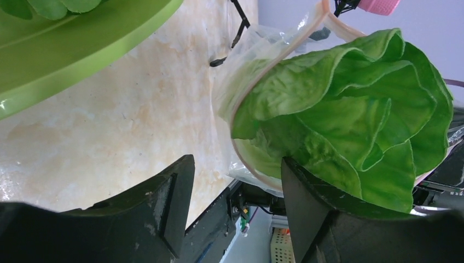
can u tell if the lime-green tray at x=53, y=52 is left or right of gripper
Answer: left
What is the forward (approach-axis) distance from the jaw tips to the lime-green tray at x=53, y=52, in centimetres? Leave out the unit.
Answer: 3.0
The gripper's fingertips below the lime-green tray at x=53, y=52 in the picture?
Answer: yes
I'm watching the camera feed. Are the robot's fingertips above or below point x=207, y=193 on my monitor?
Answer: above
